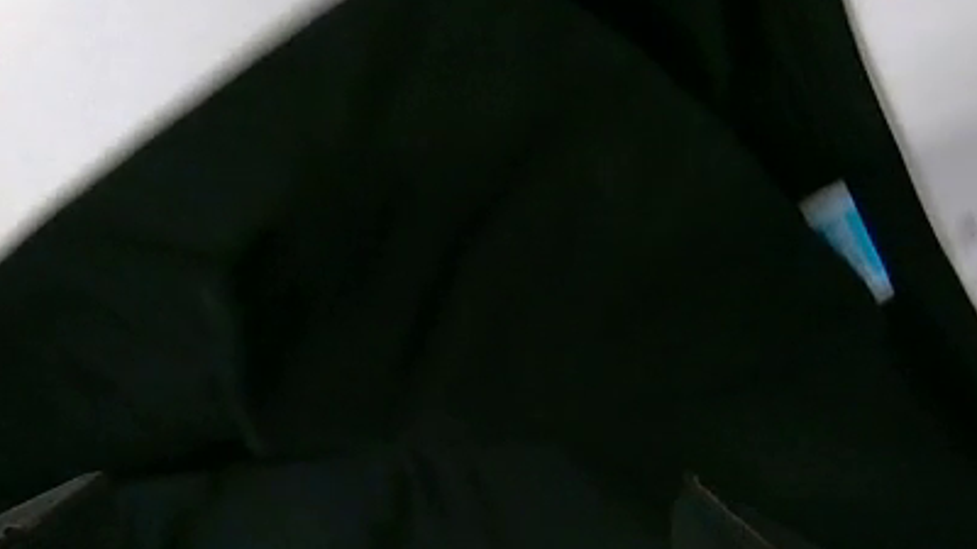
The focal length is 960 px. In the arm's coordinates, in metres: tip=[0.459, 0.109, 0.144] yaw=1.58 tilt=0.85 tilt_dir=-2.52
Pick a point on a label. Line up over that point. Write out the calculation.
Label: at (834, 218)
Where the gripper would land: (663, 370)
Gap right in the image ≈ 0.037 m
Gap up in the image ≈ 0.040 m
Image right, in the arm's axes = (cos(yaw), sin(yaw)) = (cos(1.58), sin(1.58)) = (-0.009, 1.000)
Image up, in the arm's axes = (-sin(yaw), cos(yaw)) = (-1.000, -0.009)
Move = gap right × image right + gap up × image up = 0.037 × (-0.009, 1.000) + 0.040 × (-1.000, -0.009) = (-0.040, 0.037) m
New position = tip + move = (0.459, 0.109) + (-0.040, 0.037) = (0.419, 0.146) m
Distance to move = √((-0.040)² + 0.037²) = 0.054 m
Lined up to begin with (within 0.02 m)? 0.054 ≥ 0.02, so no
